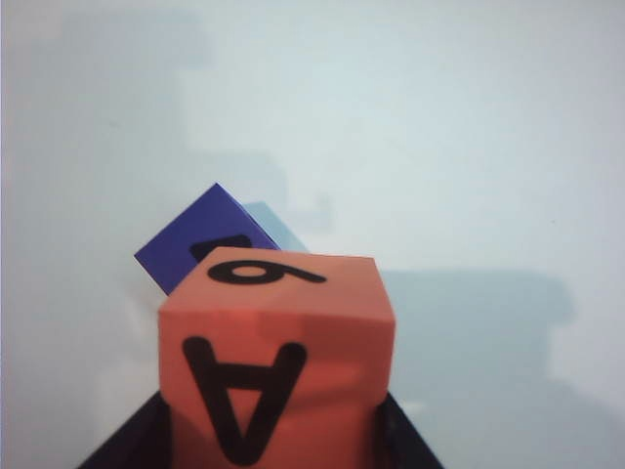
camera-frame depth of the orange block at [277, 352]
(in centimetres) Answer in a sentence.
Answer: Along the camera's viewing axis, the orange block at [277, 352] is 9.1 centimetres out.
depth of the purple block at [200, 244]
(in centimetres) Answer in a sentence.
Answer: Along the camera's viewing axis, the purple block at [200, 244] is 20.0 centimetres out.
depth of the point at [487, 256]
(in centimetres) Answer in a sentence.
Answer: Along the camera's viewing axis, the point at [487, 256] is 24.1 centimetres out.
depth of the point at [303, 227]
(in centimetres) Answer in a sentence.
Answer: Along the camera's viewing axis, the point at [303, 227] is 24.9 centimetres out.
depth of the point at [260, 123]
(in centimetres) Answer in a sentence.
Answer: Along the camera's viewing axis, the point at [260, 123] is 25.8 centimetres out.
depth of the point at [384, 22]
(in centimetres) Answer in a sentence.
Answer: Along the camera's viewing axis, the point at [384, 22] is 26.1 centimetres out.
